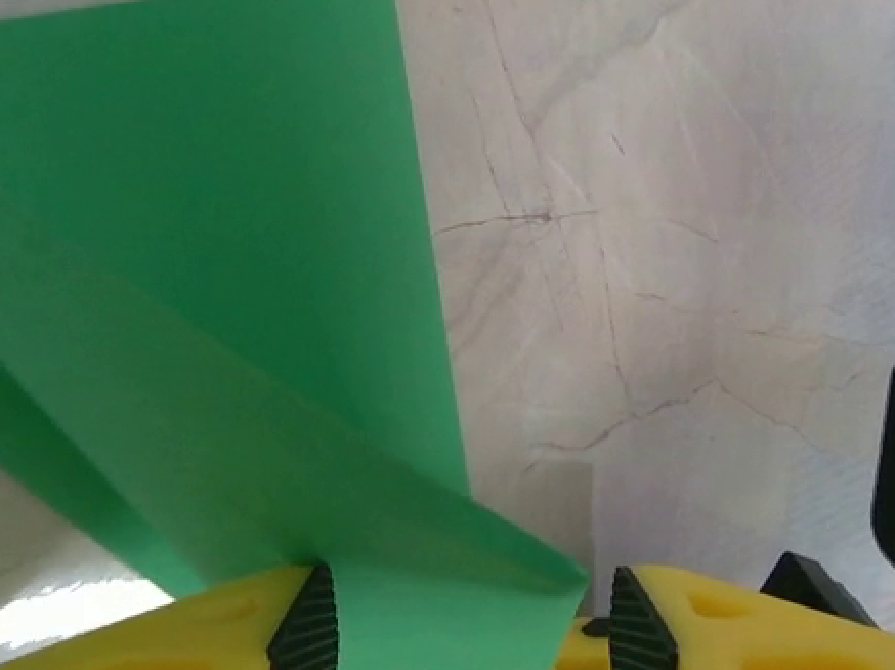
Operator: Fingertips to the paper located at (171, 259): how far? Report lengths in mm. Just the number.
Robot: 54
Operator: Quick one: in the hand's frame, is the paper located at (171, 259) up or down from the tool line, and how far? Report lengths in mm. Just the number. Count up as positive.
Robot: 35
